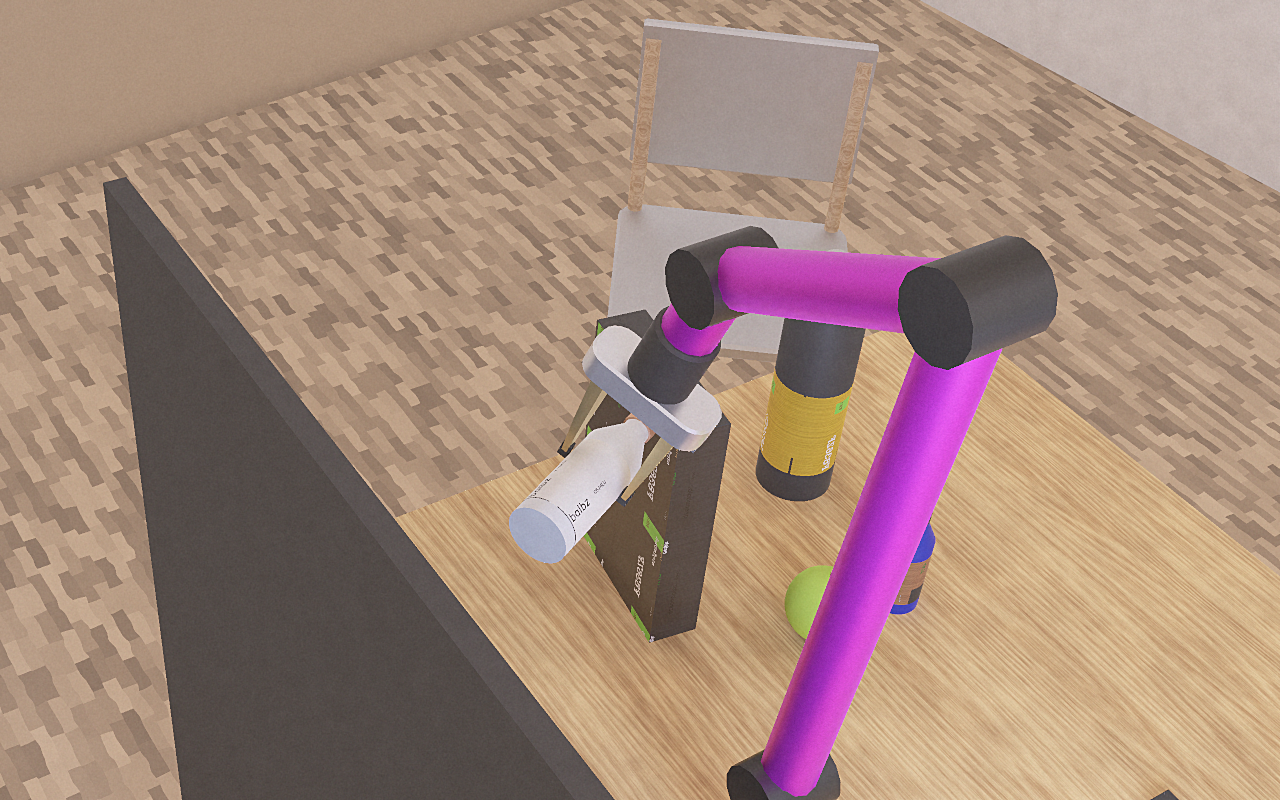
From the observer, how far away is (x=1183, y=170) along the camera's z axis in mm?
4446

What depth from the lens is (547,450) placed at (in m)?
3.367

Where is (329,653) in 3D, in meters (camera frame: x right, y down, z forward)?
(-0.236, 0.193, 1.281)

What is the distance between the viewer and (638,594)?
1.738 metres

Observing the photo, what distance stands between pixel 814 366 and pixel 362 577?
0.759 meters

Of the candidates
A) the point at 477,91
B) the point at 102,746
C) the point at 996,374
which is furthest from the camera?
the point at 477,91

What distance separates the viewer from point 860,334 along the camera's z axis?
70.56 inches

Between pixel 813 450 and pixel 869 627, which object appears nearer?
pixel 869 627

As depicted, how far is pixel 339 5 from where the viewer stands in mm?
4249

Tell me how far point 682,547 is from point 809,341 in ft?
0.905

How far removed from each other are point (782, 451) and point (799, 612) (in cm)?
22.7

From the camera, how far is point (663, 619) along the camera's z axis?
5.663 ft

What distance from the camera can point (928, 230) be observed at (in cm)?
410.9

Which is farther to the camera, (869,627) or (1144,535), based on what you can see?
(1144,535)

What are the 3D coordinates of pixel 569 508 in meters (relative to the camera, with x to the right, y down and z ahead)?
(-0.061, 0.094, 1.464)

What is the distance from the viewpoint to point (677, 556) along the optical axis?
1.670m

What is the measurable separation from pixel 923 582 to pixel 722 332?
0.568 meters
